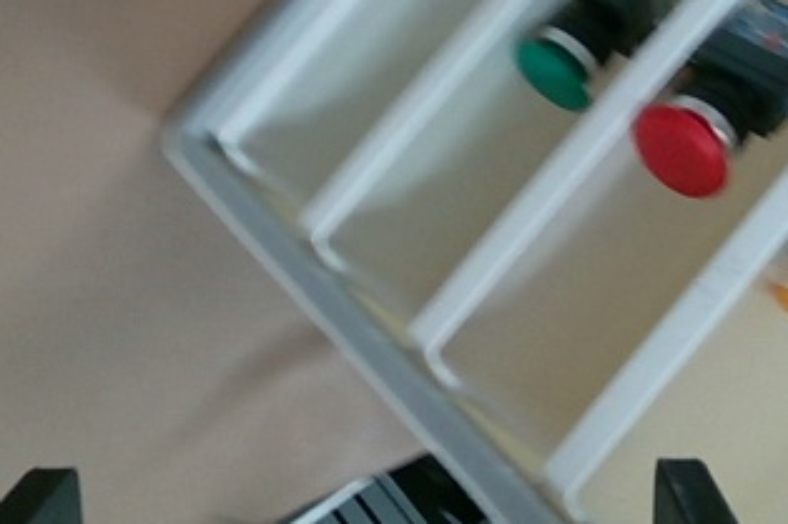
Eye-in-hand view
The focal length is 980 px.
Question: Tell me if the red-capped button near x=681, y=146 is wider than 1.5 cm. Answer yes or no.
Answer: yes

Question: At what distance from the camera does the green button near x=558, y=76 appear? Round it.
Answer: Roughly 38 cm.

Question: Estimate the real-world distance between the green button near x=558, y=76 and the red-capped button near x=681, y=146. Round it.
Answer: About 7 cm apart.

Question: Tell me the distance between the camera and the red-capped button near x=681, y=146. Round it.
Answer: 33 cm from the camera.

